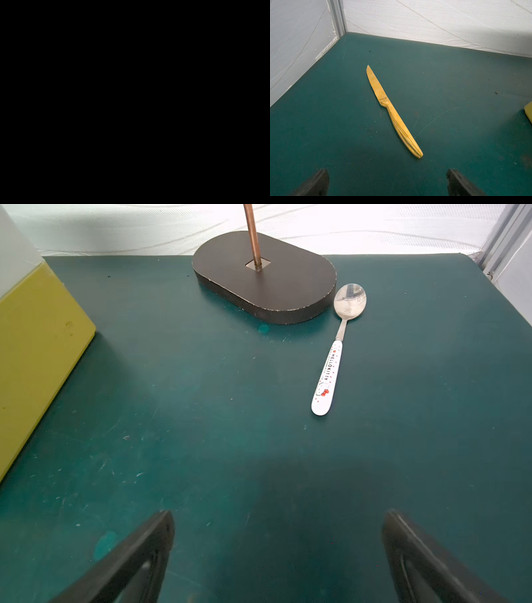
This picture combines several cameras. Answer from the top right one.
Estimate depth: the gold knife at (392, 113).
20.2 cm

